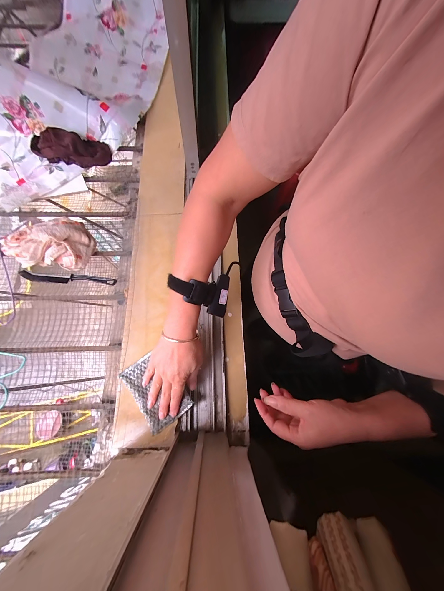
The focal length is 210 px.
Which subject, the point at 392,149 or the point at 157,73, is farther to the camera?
the point at 157,73

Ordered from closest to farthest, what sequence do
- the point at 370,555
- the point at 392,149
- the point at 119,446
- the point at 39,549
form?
the point at 392,149 < the point at 39,549 < the point at 370,555 < the point at 119,446

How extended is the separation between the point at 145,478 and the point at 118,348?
0.766 ft

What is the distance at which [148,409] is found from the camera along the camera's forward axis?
388 mm

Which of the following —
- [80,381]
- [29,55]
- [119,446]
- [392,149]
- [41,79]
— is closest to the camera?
[392,149]

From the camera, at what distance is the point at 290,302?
1.166 feet

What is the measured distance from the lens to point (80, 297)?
1.551 ft

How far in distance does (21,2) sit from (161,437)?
1547mm

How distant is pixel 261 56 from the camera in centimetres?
104.1

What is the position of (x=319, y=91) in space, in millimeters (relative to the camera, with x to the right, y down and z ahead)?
(70, -147, 153)

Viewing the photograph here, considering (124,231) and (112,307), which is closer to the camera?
(112,307)

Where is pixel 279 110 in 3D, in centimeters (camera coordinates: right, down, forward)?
(4.7, -15.1, 17.3)

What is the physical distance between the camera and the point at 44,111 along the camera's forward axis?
1.671ft

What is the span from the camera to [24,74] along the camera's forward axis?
17.97 inches

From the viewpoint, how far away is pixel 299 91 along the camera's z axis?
15.9 cm

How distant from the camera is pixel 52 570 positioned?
0.168 m

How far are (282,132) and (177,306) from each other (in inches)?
9.39

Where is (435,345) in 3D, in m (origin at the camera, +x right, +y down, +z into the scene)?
(0.169, 0.040, 0.169)

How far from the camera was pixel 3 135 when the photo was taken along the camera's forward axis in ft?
1.781

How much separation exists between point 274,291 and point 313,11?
30.1 cm

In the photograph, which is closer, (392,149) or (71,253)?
(392,149)

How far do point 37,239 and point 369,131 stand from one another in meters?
0.560

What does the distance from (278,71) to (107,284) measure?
451mm
